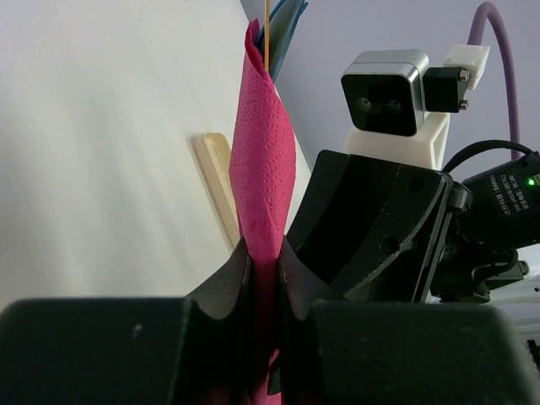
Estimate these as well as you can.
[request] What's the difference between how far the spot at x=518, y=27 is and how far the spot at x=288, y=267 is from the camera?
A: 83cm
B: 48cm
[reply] B
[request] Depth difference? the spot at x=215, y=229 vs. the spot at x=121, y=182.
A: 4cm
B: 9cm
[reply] B
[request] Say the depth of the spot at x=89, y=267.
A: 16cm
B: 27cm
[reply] B
